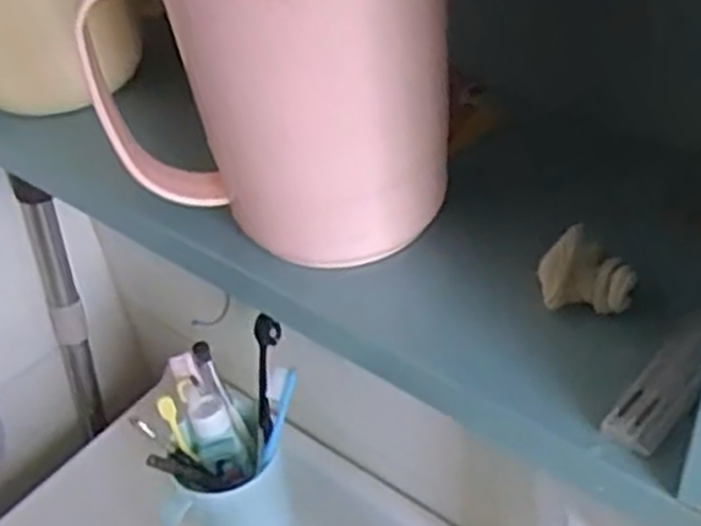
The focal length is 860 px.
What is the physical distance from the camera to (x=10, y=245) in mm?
700

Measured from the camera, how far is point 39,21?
353mm

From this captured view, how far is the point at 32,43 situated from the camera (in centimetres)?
36.8

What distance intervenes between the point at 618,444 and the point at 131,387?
0.73m

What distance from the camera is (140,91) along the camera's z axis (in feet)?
1.17

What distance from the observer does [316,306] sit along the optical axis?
271 mm

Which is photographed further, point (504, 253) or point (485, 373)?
point (504, 253)

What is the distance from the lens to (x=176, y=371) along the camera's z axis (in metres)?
0.62

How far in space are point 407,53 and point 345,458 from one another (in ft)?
1.59

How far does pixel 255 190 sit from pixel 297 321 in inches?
1.81

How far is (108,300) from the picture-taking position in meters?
0.85

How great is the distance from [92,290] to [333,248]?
0.62 metres

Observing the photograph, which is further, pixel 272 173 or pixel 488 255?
pixel 488 255

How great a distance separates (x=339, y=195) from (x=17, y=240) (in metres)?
0.51

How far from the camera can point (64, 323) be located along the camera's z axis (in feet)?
2.40

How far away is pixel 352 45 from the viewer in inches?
8.77

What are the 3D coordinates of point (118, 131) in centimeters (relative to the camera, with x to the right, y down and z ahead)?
(-7.1, -4.0, 27.2)

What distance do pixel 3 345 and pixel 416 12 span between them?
2.055ft

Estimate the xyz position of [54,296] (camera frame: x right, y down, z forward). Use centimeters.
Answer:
(-24.0, 2.8, 72.1)

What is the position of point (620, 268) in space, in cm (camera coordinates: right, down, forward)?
(7.7, 0.2, 24.0)

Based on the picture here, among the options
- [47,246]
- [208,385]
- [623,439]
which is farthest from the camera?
[47,246]

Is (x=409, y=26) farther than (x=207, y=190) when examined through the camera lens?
No

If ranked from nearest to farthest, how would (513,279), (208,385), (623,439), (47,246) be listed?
(623,439)
(513,279)
(208,385)
(47,246)
